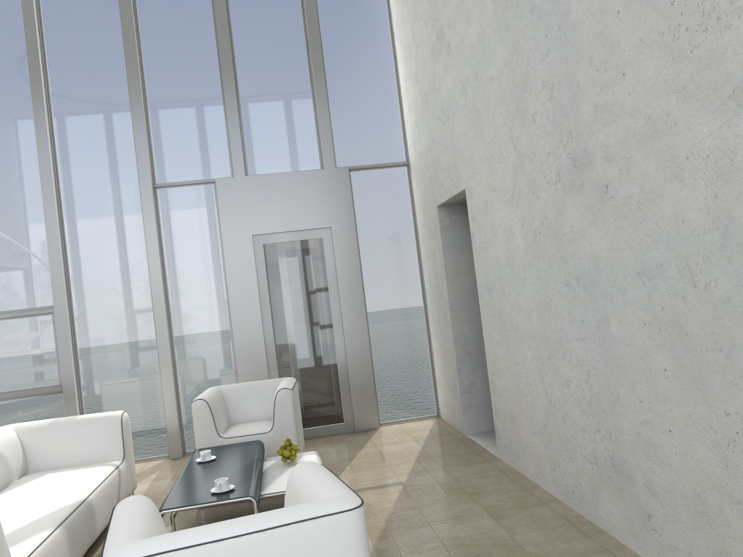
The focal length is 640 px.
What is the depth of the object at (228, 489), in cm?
354.6
